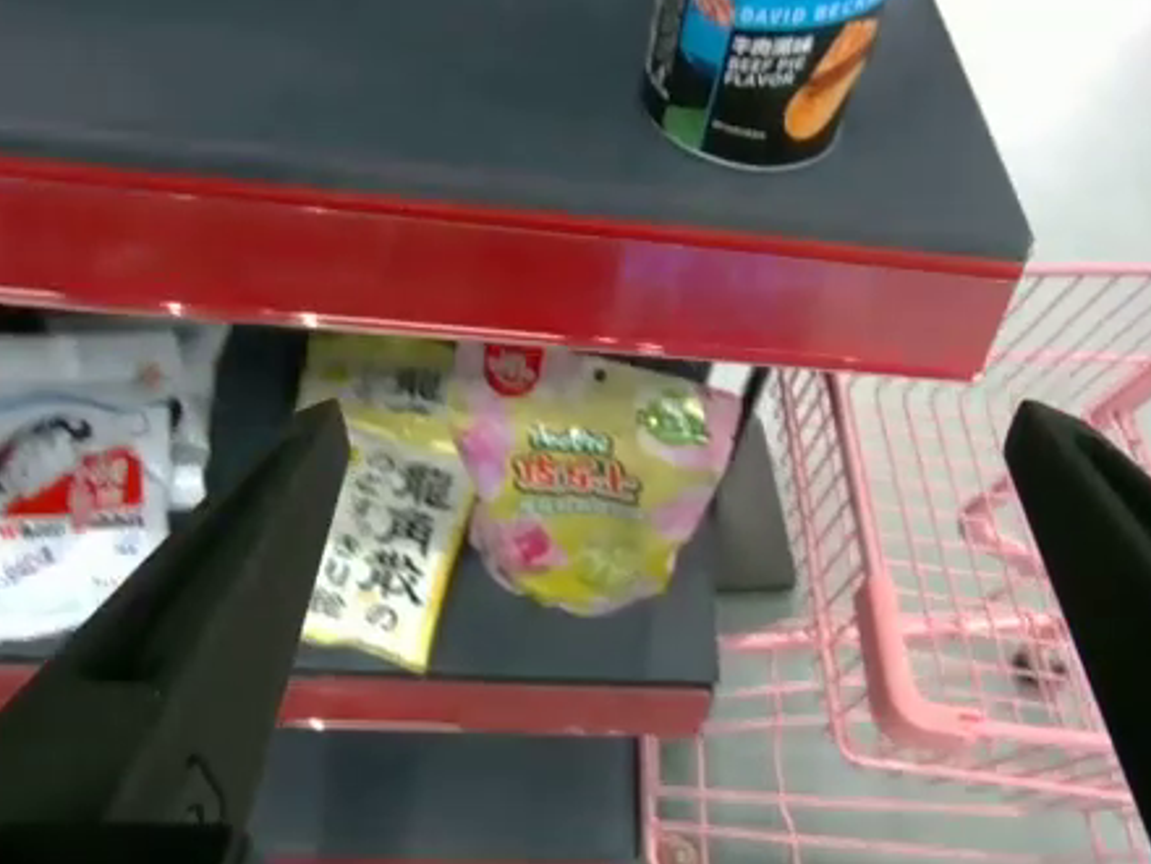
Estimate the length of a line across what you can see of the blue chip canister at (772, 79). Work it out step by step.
Actual size: about 6.3 cm
Opposite edges: (644, 79), (856, 79)
Size in the image = 856 - 644 = 212 px
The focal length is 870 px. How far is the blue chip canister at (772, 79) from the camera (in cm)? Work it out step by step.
Distance = focal length * actual size / size in the image = 870 * 6.3 / 212 = 25.9 cm
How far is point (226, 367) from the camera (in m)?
0.709
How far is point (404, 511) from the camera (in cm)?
63.1
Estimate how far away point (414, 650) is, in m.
0.590
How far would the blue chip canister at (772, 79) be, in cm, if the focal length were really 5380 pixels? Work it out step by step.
Distance = focal length * actual size / size in the image = 5380 * 6.3 / 212 = 159.9 cm
